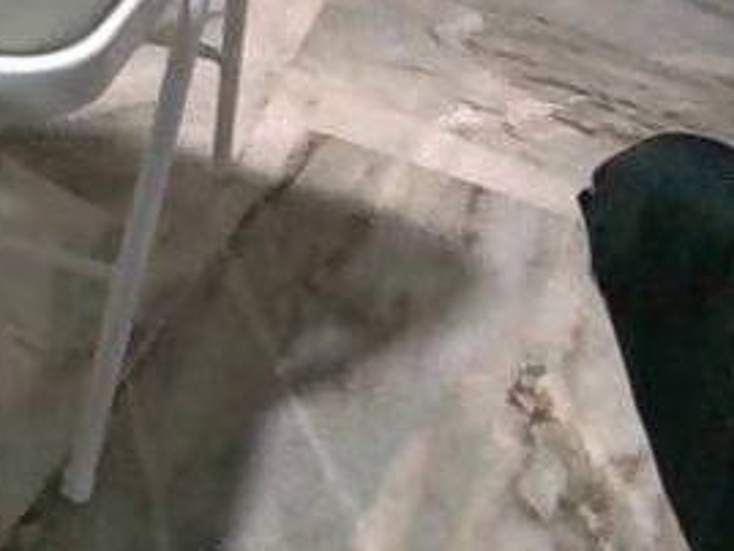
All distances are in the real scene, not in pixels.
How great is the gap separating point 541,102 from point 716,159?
51.73 inches

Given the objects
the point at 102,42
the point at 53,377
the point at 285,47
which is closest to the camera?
the point at 102,42

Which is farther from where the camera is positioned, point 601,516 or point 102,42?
point 601,516

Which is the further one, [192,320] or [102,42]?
[192,320]

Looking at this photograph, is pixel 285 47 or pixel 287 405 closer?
pixel 287 405

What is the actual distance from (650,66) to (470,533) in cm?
75.8

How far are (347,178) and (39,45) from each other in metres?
0.613

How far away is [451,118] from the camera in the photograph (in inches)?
52.34

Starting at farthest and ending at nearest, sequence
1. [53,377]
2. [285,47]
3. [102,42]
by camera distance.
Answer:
[285,47] → [53,377] → [102,42]

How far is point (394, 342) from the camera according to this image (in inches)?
42.67

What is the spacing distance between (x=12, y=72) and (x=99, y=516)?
1.362 ft

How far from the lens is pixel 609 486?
103.3 cm

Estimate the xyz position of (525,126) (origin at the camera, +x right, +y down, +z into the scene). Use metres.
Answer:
(0.182, -0.177, 1.346)

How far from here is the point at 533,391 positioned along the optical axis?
1.082 meters

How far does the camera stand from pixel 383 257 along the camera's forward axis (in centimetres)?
115.5

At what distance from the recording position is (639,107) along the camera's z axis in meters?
1.415

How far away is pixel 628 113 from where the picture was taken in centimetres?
140.7

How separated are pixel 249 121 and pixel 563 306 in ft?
1.281

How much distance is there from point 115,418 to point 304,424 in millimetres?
164

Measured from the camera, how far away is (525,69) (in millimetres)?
1428

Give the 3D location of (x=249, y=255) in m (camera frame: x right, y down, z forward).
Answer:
(-0.119, -0.020, 1.116)

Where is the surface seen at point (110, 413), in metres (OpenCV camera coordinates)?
(-0.221, 0.119, 0.956)

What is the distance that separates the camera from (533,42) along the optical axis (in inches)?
57.82
